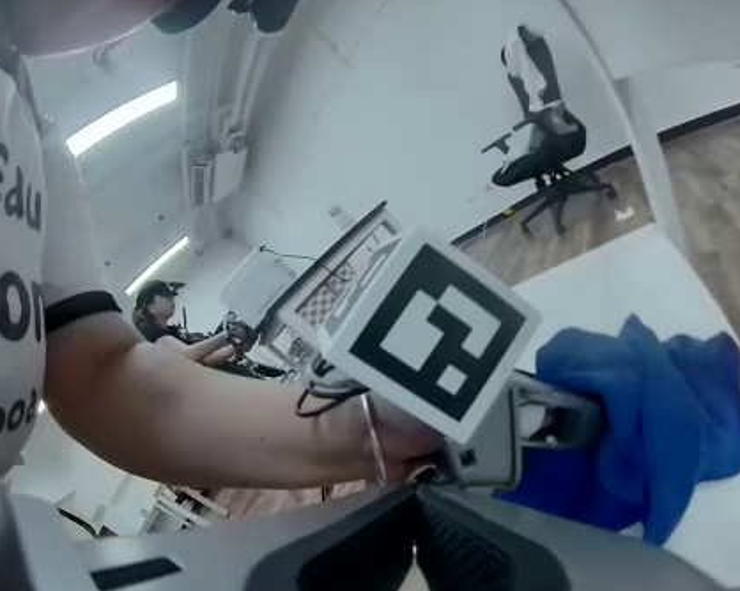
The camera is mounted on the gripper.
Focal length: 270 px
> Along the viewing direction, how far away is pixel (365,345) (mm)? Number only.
93
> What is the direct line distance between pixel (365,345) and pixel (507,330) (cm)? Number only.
5.2
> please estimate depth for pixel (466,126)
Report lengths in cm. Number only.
210.6
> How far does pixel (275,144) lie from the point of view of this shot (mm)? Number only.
3432
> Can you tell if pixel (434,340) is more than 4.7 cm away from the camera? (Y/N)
Y
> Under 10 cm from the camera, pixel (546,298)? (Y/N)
N
